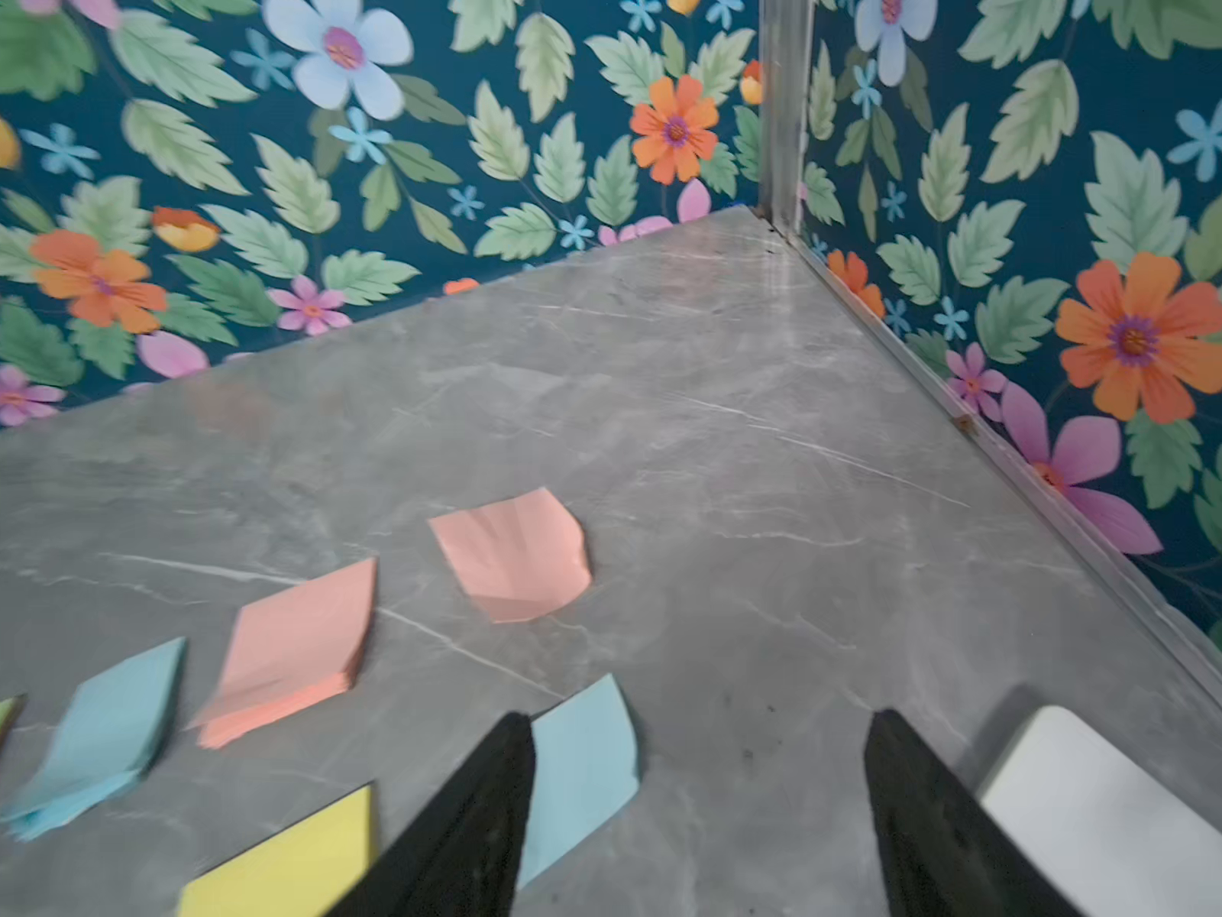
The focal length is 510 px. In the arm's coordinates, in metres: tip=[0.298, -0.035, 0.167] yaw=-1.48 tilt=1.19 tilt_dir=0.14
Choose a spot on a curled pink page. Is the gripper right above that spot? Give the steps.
Curled pink page: at (515, 542)
Going straight down, the gripper lands at: (734, 850)
Gap right in the picture ≈ -0.122 m
Gap up in the picture ≈ 0.139 m
Picture right, in the arm's axes = (cos(yaw), sin(yaw)) = (cos(-1.48), sin(-1.48)) = (0.091, -0.996)
Picture up, in the arm's axes = (-sin(yaw), cos(yaw)) = (0.996, 0.091)
Move = gap right * picture right + gap up * picture up = -0.122 * (0.091, -0.996) + 0.139 * (0.996, 0.091) = (0.127, 0.134) m
Goal = tip + move = (0.298, -0.035) + (0.127, 0.134) = (0.425, 0.099) m
Distance to move = sqrt(0.127^2 + 0.134^2) = 0.185 m
Lined up (within 0.02 m)? 0.185 >= 0.02, so no
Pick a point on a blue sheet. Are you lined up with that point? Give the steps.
Blue sheet: at (118, 717)
Going straight down, the gripper lands at: (734, 850)
Gap right in the picture ≈ -0.317 m
Gap up in the picture ≈ 0.051 m
Picture right, in the arm's axes = (cos(yaw), sin(yaw)) = (cos(-1.48), sin(-1.48)) = (0.091, -0.996)
Picture up, in the arm's axes = (-sin(yaw), cos(yaw)) = (0.996, 0.091)
Move = gap right * picture right + gap up * picture up = -0.317 * (0.091, -0.996) + 0.051 * (0.996, 0.091) = (0.022, 0.320) m
Goal = tip + move = (0.298, -0.035) + (0.022, 0.320) = (0.320, 0.285) m
Distance to move = sqrt(0.022^2 + 0.320^2) = 0.321 m
Lined up (within 0.02 m)? 0.321 >= 0.02, so no
